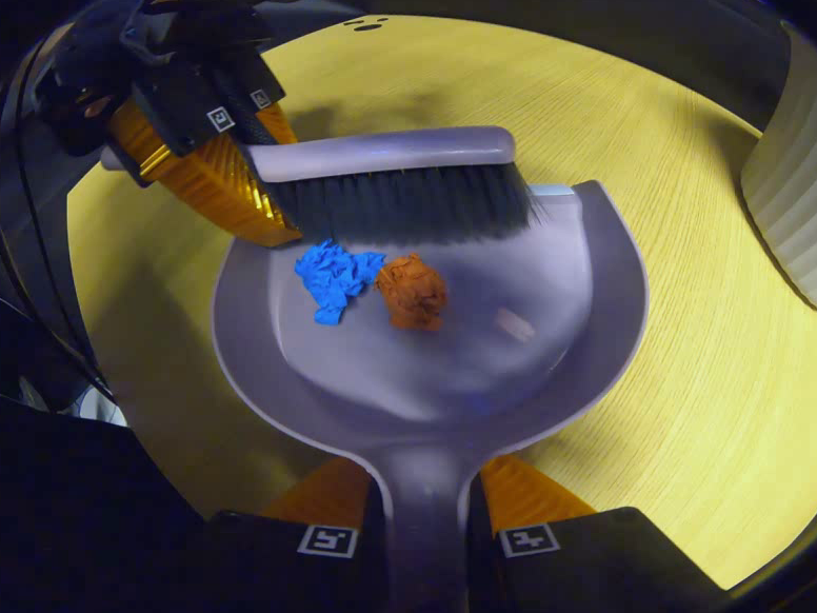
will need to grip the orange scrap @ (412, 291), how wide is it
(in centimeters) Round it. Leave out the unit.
3

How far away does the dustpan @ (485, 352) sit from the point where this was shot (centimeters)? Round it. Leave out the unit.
16

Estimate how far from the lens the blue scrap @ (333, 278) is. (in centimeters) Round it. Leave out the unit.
17

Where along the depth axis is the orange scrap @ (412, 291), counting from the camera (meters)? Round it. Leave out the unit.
0.16

